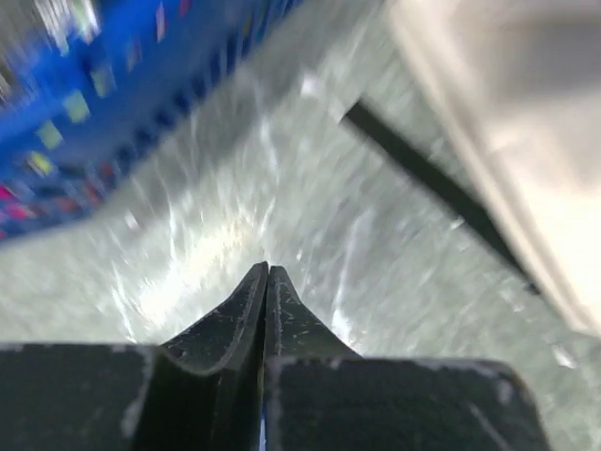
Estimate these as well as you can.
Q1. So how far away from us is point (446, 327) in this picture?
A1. 0.35 m

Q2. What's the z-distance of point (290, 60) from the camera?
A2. 0.35 m

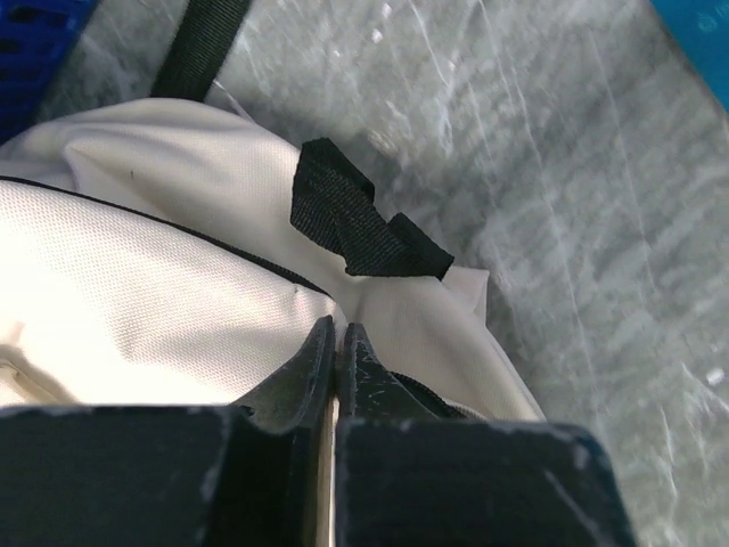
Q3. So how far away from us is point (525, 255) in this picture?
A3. 0.21 m

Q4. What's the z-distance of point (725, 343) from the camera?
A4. 0.21 m

